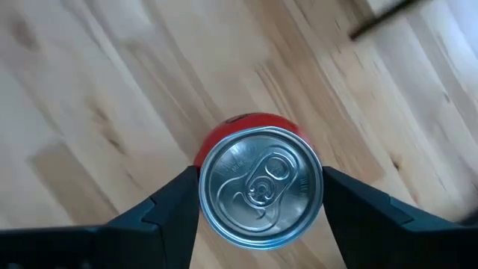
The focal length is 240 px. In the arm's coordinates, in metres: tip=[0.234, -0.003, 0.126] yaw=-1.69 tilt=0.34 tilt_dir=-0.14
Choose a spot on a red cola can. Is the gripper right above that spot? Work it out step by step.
Red cola can: at (261, 187)
Going straight down, the gripper lands at: (267, 177)
Gap right in the picture: about -0.003 m
Gap up in the picture: about -0.003 m
Picture right, in the arm's axes = (cos(yaw), sin(yaw)) = (cos(-1.69), sin(-1.69)) = (-0.119, -0.993)
Picture up, in the arm's axes = (-sin(yaw), cos(yaw)) = (0.993, -0.119)
Move = gap right * picture right + gap up * picture up = -0.003 * (-0.119, -0.993) + (-0.003) * (0.993, -0.119) = (-0.003, 0.003) m
Target = tip + move = (0.234, -0.003) + (-0.003, 0.003) = (0.231, 0.000) m
Distance to move = sqrt((-0.003)^2 + 0.003^2) = 0.004 m
Lined up (within 0.02 m)? 0.004 < 0.02, so yes
